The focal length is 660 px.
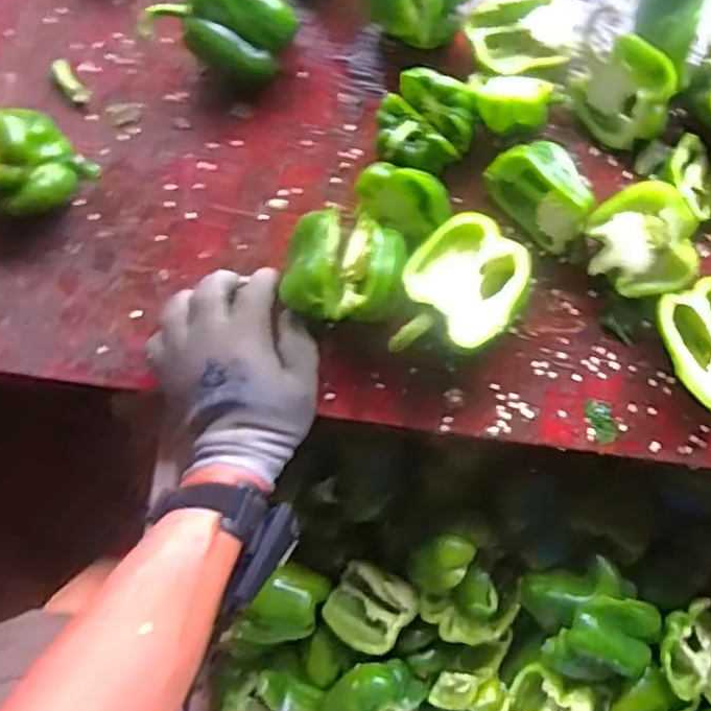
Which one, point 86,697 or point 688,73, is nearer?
point 86,697

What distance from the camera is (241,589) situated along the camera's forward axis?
484mm

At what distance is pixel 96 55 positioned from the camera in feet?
1.996

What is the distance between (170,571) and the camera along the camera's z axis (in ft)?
1.346

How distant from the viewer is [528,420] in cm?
47.0

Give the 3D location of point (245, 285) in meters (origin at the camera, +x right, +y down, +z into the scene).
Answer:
(-0.073, -0.054, 0.517)

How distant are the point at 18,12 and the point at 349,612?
1.958 ft

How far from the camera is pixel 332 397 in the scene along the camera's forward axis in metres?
0.507

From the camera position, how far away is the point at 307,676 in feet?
2.082

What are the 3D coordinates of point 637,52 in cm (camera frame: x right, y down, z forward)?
(20.9, -22.6, 44.3)

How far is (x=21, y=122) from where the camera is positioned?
54.5cm

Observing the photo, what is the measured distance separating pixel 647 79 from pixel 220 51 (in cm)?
33.1

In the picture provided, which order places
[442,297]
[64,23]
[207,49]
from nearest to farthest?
[442,297] < [207,49] < [64,23]

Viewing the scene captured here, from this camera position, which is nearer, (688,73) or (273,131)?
(688,73)

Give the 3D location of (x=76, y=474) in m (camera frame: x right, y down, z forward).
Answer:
(-0.361, 0.158, 1.042)

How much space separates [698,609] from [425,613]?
9.03 inches

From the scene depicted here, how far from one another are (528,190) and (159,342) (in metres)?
0.287

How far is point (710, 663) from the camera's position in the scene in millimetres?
512

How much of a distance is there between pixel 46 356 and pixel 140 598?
0.246 meters

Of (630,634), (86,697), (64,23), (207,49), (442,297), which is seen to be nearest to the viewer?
(86,697)

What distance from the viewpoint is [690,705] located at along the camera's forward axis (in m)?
0.511

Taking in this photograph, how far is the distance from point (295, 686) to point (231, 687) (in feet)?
0.178
